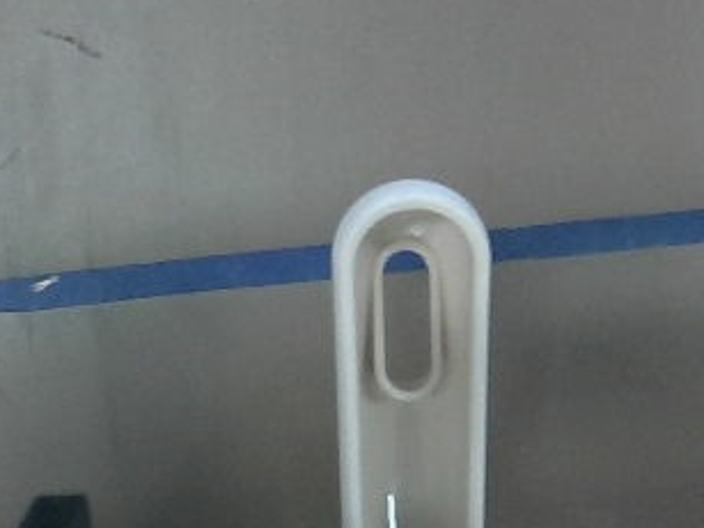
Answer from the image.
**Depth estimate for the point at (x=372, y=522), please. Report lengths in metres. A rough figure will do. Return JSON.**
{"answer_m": 0.30}

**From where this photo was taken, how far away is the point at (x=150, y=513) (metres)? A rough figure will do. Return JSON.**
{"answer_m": 0.30}

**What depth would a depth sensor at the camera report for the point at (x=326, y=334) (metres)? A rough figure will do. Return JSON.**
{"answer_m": 0.30}

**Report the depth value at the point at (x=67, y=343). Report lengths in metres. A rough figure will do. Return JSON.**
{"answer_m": 0.30}

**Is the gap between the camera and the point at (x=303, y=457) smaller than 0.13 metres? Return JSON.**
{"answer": false}

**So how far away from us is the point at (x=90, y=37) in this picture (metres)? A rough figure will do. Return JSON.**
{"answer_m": 0.30}

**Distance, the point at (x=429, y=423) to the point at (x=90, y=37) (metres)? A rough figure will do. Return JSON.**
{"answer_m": 0.15}

